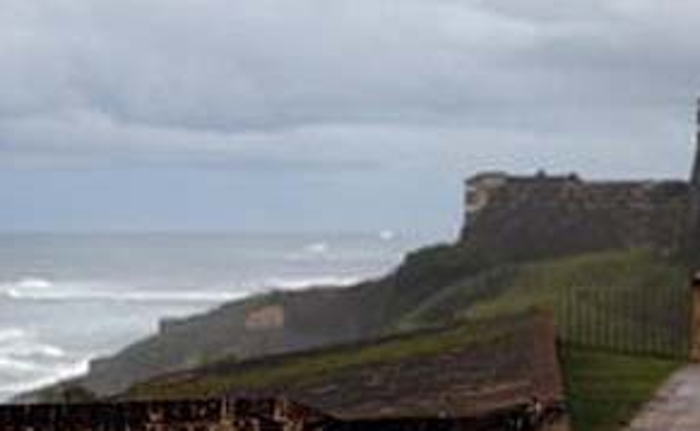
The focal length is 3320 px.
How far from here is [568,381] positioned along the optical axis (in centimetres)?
3568

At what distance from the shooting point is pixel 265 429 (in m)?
24.7

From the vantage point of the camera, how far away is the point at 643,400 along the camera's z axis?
33379mm

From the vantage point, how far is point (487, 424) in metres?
24.3

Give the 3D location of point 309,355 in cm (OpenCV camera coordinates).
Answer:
(-56, 190, 4515)

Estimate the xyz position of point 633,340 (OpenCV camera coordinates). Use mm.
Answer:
(5394, 2379, 62917)

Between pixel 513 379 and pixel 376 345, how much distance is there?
47.9 feet

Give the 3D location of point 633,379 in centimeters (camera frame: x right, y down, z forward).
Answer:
(322, 186, 3756)

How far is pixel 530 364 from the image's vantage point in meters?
32.8

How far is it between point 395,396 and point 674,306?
40.3m

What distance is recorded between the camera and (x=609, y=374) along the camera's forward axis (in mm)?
38255

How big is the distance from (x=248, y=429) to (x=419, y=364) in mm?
14112

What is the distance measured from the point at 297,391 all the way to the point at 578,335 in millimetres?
26074

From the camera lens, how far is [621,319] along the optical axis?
69.7 metres

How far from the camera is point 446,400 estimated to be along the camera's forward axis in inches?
1183

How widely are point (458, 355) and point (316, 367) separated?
2.63 metres

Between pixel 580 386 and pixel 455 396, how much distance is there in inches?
187

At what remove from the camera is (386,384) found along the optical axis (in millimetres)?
36207
